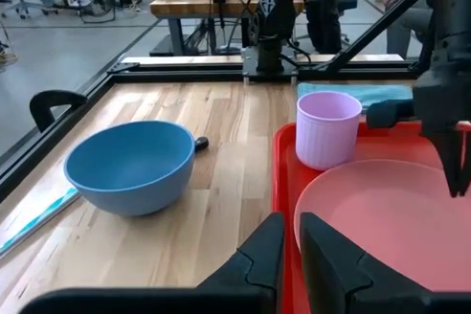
(1) I need the width of the bowl located at (129,164). Use centimetres.
Solution: 14.5 centimetres
(2) In terms of depth, which comes first from the camera: the light blue cloth located at (370,94) or the bowl located at (129,164)?
Solution: the bowl
